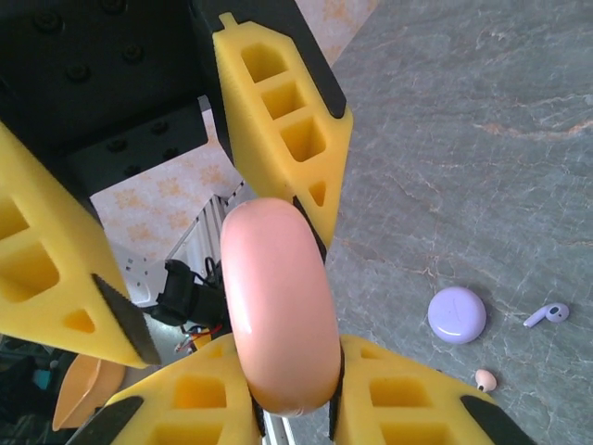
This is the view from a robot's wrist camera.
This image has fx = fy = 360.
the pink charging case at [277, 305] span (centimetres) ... 4.2
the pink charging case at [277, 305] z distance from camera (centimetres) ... 6.4
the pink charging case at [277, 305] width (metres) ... 0.019
